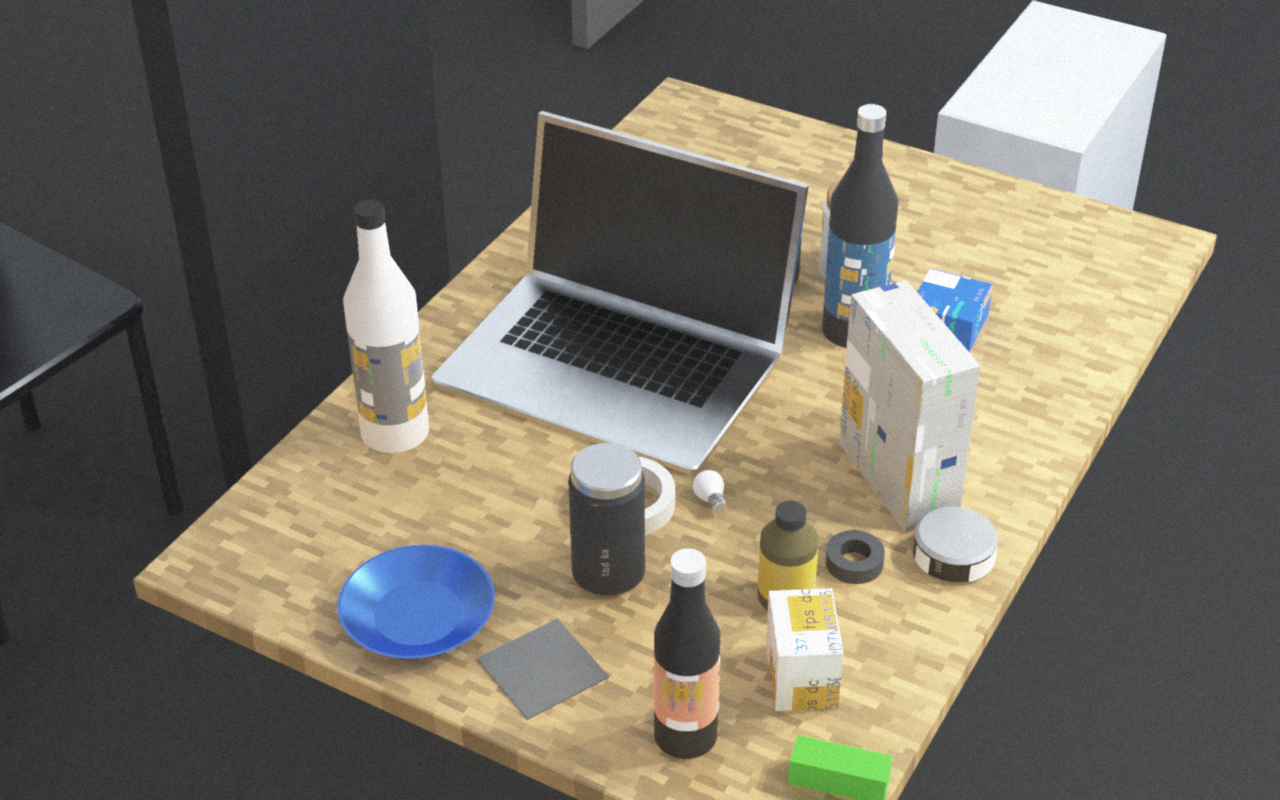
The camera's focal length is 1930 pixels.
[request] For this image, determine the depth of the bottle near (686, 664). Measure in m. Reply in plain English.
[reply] That's 1.72 meters.
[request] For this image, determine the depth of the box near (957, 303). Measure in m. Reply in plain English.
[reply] That's 2.26 meters.
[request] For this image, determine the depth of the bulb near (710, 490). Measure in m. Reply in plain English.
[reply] That's 2.05 meters.
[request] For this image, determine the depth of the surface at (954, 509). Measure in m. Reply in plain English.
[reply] That's 2.01 meters.
